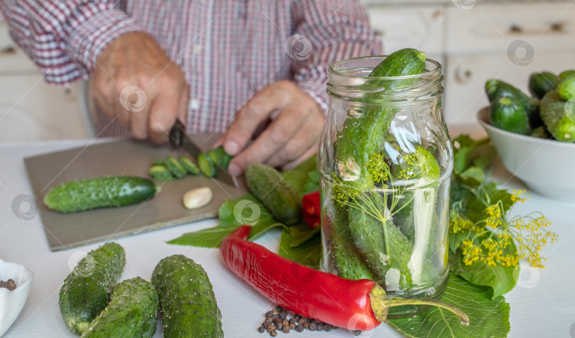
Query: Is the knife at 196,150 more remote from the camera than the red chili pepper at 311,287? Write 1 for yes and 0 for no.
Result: 1
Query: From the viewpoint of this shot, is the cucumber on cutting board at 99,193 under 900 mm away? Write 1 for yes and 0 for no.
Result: 1
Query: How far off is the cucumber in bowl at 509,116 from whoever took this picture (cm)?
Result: 68.0 cm
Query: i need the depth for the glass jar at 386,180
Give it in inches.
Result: 20.1 in
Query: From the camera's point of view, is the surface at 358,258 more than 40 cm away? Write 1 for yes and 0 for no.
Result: 1
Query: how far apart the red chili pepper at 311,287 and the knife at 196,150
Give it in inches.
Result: 13.2 in
